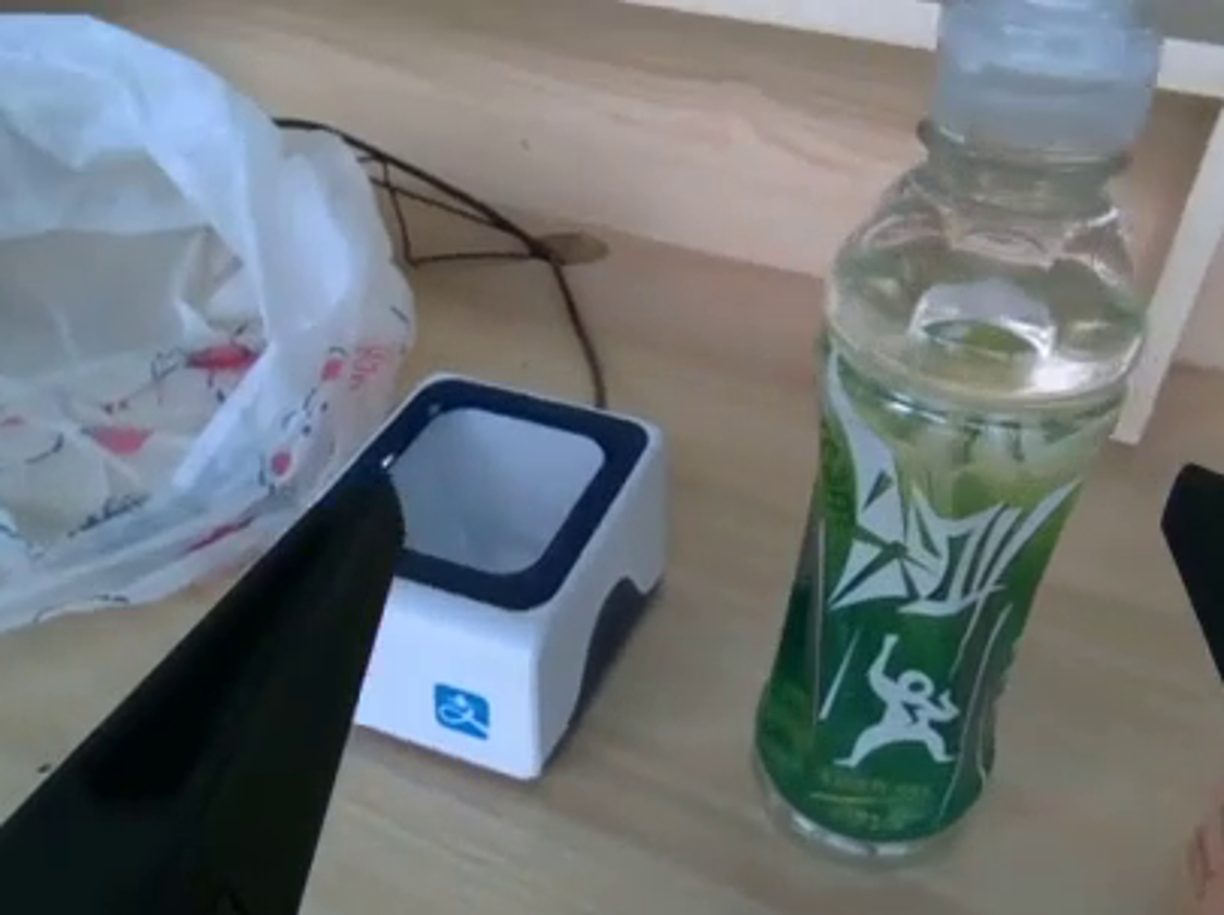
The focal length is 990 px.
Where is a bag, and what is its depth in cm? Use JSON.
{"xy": [89, 300], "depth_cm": 50.9}
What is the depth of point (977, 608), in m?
0.228
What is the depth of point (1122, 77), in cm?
15.4
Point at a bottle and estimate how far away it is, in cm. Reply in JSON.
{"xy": [986, 306], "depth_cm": 18.0}
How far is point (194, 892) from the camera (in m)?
0.071
